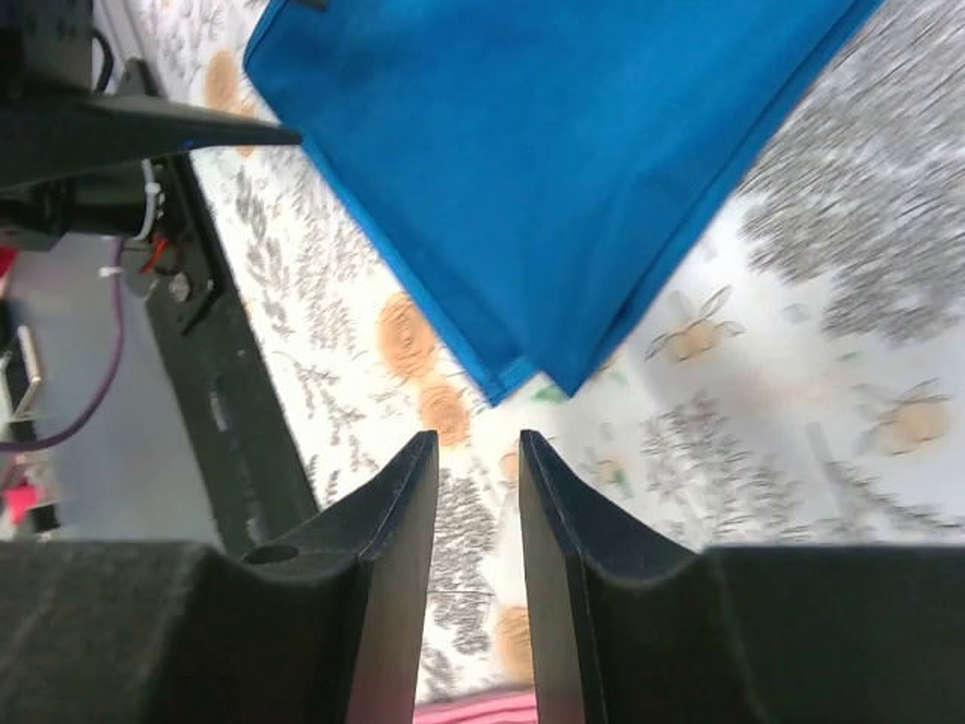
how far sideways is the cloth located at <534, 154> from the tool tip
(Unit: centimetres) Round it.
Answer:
I'd say 2 centimetres to the right.
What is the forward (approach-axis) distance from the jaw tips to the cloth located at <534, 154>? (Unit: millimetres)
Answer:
117 millimetres from the fingertips.
